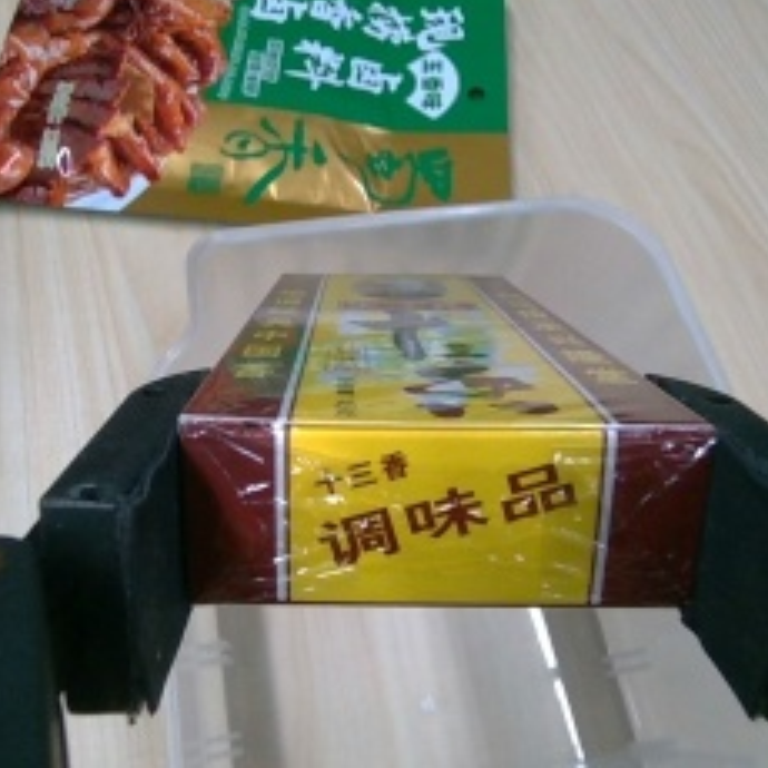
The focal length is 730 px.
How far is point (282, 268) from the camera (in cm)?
19.8
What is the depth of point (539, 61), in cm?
35.5
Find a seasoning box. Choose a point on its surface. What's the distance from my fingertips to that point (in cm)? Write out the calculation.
Where the fingertips would meet: at (410, 409), depth ≈ 11.2 cm
Seasoning box: at (435, 455), depth ≈ 7.4 cm
Forward = object depth - fingertip depth = 7.4 - 11.2 = -3.8 cm
Right of the fingertips ≈ 0.0 cm
Down from the fingertips ≈ 0.3 cm
Total distance = √(forward² + right² + down²) = √((-3.8)² + 0.0² + 0.3²) = 3.8 cm
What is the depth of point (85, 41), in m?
0.322
